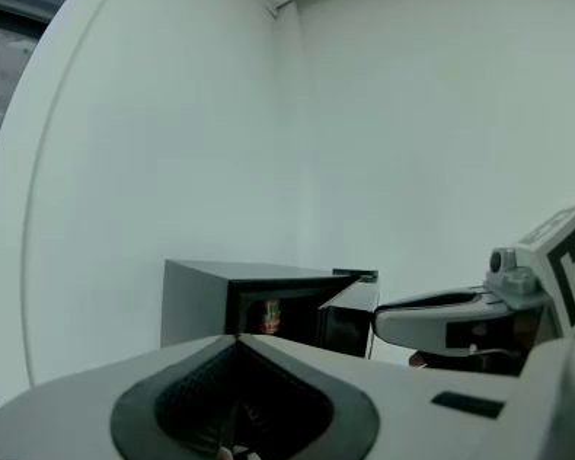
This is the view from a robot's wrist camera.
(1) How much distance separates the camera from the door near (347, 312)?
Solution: The door near (347, 312) sits 0.197 m from the camera.
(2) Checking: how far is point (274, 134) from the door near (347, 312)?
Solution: The vector from point (274, 134) to the door near (347, 312) has a length of 1.003 m.
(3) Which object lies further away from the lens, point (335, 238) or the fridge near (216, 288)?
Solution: Looking at point (335, 238) and the fridge near (216, 288), the one further back is point (335, 238).
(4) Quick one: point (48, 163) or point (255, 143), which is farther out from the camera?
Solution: Ranking point (255, 143) and point (48, 163) by depth, the farther comes out as point (255, 143).
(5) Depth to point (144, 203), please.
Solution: From the viewpoint of this photo, point (144, 203) is 0.498 m away.
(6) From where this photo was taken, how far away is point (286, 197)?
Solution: The scene depth at point (286, 197) is 1.021 m.
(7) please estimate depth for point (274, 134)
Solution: Point (274, 134) lies at roughly 1.033 m from the camera.
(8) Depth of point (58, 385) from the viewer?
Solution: The distance from the camera to point (58, 385) comes out to 0.038 m.
